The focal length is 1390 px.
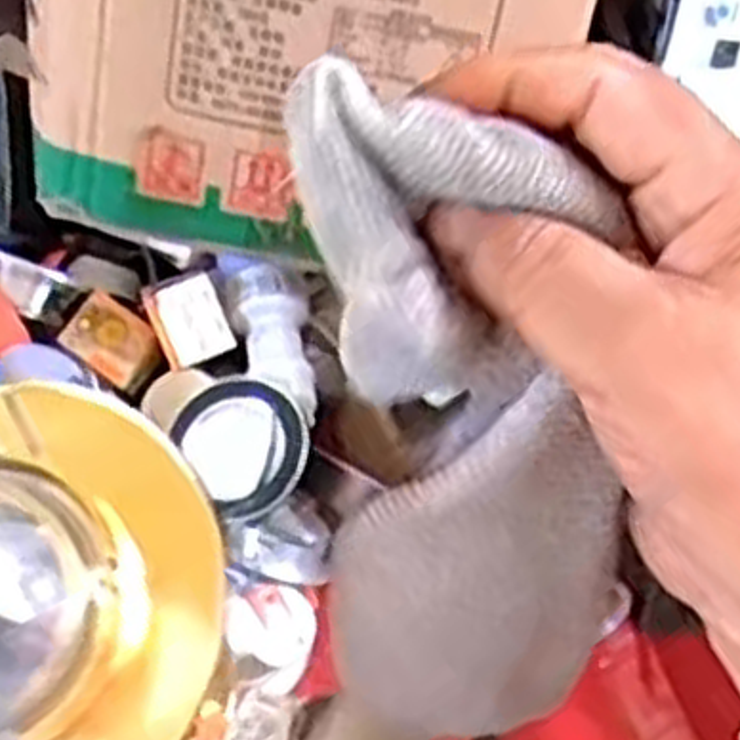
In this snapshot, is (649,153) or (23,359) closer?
(649,153)

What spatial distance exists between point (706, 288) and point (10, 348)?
76.5cm

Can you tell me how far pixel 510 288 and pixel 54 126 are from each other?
0.675 meters

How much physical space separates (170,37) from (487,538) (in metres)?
0.625

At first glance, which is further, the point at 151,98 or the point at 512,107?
the point at 151,98

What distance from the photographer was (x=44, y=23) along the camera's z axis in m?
0.875

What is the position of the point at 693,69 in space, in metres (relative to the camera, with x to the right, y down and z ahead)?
(0.203, -0.187, 0.889)

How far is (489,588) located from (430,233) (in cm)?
7.6

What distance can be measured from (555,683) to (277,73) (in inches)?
23.66

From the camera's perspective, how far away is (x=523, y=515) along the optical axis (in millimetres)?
287

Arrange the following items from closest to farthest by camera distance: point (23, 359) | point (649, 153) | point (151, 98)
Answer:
point (649, 153)
point (151, 98)
point (23, 359)

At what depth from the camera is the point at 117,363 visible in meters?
0.977

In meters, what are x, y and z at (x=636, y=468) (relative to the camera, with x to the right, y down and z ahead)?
(0.052, 0.019, 0.270)

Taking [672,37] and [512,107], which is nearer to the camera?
[512,107]

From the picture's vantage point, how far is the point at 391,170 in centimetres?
27.9

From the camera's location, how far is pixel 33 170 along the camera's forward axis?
37.58 inches

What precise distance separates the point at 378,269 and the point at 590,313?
0.138 feet

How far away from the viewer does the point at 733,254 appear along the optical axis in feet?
0.871

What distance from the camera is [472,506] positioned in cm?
28.1

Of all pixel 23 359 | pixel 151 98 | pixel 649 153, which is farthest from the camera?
pixel 23 359

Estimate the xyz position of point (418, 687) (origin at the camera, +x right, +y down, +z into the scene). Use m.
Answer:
(0.011, 0.070, 0.303)

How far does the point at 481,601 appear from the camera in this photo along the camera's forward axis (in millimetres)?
295

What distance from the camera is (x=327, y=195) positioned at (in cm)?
27.8
